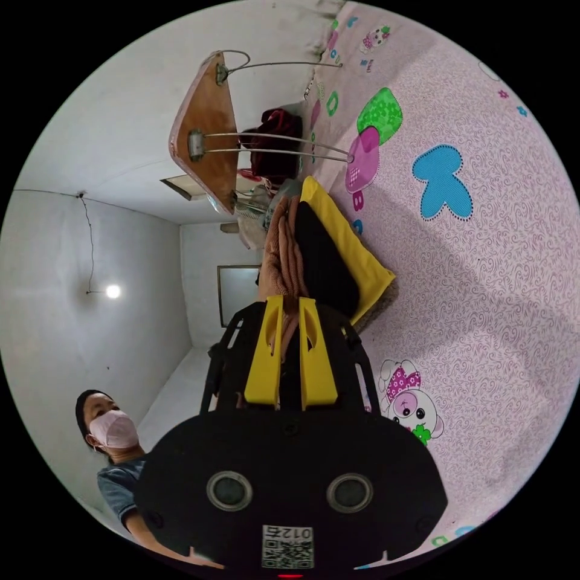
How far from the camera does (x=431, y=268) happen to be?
0.188 meters

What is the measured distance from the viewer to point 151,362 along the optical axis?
3176 mm

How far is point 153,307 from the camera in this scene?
3457 millimetres

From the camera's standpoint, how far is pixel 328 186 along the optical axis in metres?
0.500

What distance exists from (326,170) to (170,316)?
5.272m

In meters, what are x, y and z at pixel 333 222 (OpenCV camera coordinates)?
(0.089, -0.150, 0.321)

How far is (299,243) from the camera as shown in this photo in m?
0.315

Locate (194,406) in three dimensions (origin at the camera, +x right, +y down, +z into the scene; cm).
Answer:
(-214.8, 248.5, 305.6)

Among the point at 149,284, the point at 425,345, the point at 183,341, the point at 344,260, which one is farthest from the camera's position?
the point at 183,341

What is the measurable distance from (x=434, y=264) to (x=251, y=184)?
9.103 ft

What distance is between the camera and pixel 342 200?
42.0 centimetres

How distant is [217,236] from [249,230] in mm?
2005

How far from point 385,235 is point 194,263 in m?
5.679

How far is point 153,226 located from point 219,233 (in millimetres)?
1963

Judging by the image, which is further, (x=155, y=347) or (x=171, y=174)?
(x=155, y=347)

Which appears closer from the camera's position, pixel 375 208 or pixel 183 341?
pixel 375 208

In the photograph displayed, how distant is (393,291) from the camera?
10.52 inches

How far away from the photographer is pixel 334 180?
46.0 centimetres

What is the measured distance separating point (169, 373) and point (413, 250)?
5623mm

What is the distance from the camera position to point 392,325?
270 millimetres

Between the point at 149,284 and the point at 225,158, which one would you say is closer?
the point at 225,158

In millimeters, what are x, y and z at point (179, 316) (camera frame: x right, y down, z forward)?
(-3500, 618, 4783)

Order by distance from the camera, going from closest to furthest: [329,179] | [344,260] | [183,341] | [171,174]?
[344,260], [329,179], [171,174], [183,341]
